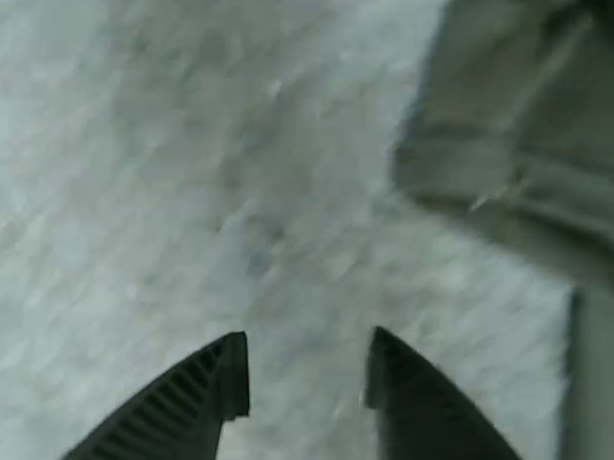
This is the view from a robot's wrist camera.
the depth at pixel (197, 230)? 16.2 centimeters
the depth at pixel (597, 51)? 14.8 centimeters
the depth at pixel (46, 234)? 16.1 centimeters
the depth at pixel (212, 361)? 12.1 centimeters
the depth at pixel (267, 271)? 16.7 centimeters
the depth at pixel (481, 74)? 14.9 centimeters
